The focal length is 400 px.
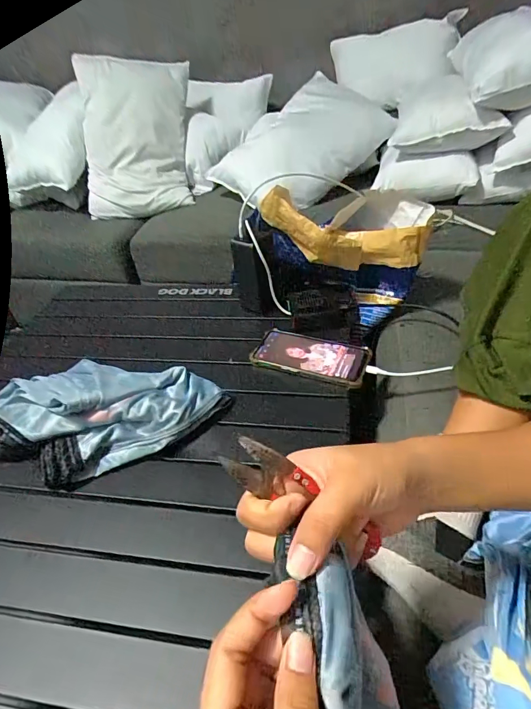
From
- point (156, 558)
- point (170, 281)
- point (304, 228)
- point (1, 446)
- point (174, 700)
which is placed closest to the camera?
point (174, 700)

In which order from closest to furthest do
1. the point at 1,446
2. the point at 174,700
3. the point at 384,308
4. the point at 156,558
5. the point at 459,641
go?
the point at 174,700 < the point at 459,641 < the point at 156,558 < the point at 1,446 < the point at 384,308

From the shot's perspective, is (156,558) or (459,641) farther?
(156,558)

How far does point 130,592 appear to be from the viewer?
37.7cm

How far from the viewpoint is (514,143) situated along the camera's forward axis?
0.964m

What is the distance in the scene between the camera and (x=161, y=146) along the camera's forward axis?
1.263 meters

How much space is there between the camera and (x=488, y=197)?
1.069 meters

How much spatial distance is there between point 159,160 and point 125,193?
159mm

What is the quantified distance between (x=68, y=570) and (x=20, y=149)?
137.5cm

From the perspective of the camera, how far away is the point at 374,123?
1287 millimetres

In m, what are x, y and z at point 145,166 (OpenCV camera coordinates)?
(-0.375, -0.587, 1.257)

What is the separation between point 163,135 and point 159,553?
4.131ft

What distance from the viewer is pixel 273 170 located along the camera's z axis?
116.2cm

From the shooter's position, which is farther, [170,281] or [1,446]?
[170,281]

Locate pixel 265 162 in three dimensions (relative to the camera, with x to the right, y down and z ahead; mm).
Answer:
(1, -552, 1159)

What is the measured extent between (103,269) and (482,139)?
1081 mm

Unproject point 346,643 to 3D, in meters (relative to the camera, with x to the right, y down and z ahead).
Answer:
(0.038, 0.134, 0.187)

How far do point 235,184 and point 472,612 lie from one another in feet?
3.780

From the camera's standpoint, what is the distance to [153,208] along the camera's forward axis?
1253 millimetres

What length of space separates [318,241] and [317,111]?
76.5cm

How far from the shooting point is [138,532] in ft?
1.379

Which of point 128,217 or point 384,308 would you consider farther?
point 128,217

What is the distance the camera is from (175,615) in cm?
35.9
